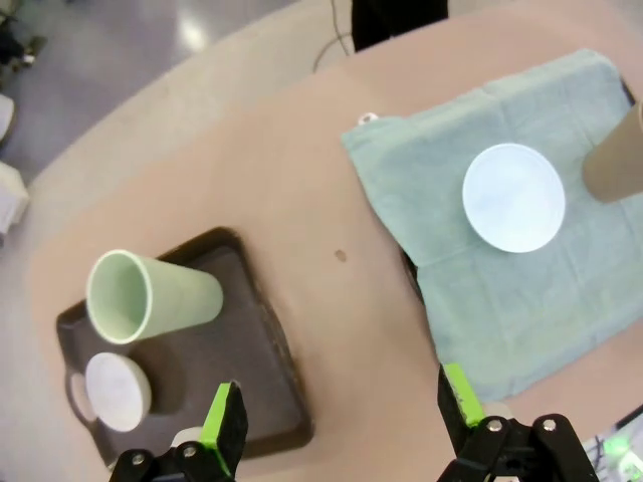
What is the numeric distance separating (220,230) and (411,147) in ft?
0.799

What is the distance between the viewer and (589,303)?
352mm

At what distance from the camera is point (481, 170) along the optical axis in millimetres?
357

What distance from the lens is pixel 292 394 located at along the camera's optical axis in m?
0.404

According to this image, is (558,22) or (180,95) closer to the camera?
(558,22)

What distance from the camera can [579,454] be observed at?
67mm

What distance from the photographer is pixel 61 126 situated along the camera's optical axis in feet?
4.887

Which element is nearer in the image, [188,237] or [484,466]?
[484,466]

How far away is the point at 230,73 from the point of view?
131.8cm

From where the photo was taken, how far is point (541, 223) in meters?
0.338

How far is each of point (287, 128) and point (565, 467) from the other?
0.437 meters

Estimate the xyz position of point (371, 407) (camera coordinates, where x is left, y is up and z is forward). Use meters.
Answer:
(-0.066, -0.187, 0.399)

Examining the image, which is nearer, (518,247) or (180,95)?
(518,247)

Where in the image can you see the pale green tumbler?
(151,295)

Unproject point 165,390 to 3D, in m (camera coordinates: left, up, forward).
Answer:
(0.196, -0.185, 0.425)

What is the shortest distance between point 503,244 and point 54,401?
674 millimetres

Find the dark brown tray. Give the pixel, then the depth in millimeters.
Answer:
(261,360), 417 millimeters

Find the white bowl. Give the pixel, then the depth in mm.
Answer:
(119, 389), 401 mm

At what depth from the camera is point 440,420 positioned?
38.9 centimetres

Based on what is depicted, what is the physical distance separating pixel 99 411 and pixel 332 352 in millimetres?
324
